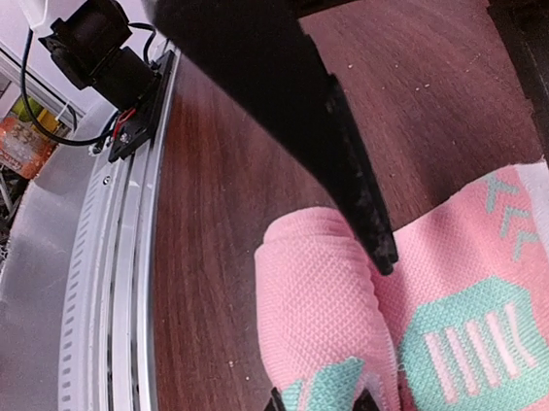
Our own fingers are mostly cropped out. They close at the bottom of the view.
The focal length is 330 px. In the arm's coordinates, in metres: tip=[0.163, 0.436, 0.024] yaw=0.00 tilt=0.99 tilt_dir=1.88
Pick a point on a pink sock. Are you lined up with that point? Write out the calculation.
Pink sock: pixel (497, 307)
Going straight down, the gripper lands at: (321, 406)
Offset right in the picture ≈ 0.057 m
Offset up in the picture ≈ 0.026 m
Picture right, in the arm's axes = (cos(yaw), sin(yaw)) = (cos(0.00), sin(0.00)) = (1.000, 0.000)
Picture up, in the arm's axes = (-sin(yaw), cos(yaw)) = (0.000, 1.000)
Move = offset right × picture right + offset up × picture up = 0.057 × (1.000, 0.000) + 0.026 × (0.000, 1.000) = (0.057, 0.026) m
New position = tip + move = (0.163, 0.436) + (0.057, 0.026) = (0.220, 0.462) m
Distance to move = √(0.057² + 0.026²) = 0.063 m
Lined up (within 0.02 m)? 0.063 ≥ 0.02, so no
